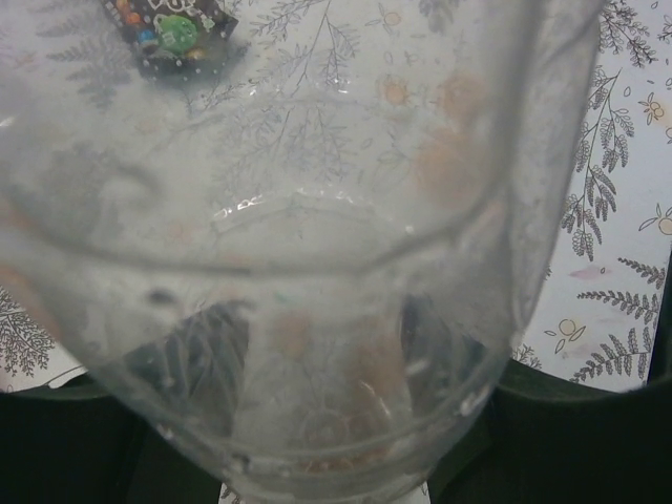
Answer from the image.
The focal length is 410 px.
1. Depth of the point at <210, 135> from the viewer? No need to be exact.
The depth is 0.22 m.
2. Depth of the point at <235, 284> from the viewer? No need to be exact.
The depth is 0.20 m.
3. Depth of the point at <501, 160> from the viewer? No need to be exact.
The depth is 0.21 m.
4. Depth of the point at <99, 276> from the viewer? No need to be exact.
The depth is 0.20 m.
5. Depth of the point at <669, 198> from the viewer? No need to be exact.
The depth is 0.20 m.
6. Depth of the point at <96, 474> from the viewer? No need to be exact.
The depth is 0.06 m.
